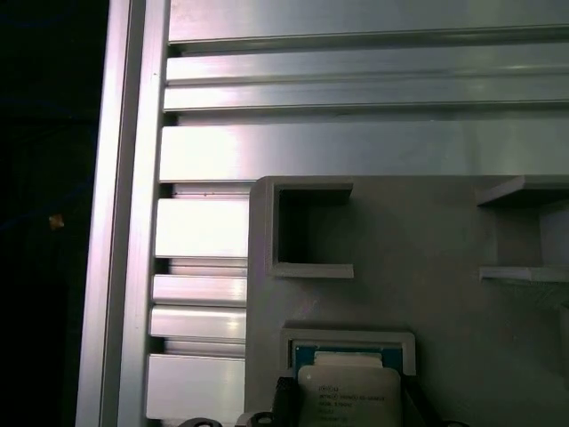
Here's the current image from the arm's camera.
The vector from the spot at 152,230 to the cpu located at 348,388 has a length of 122 mm.
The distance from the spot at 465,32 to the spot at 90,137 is 1120 mm.
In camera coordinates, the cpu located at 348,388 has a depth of 121 mm.
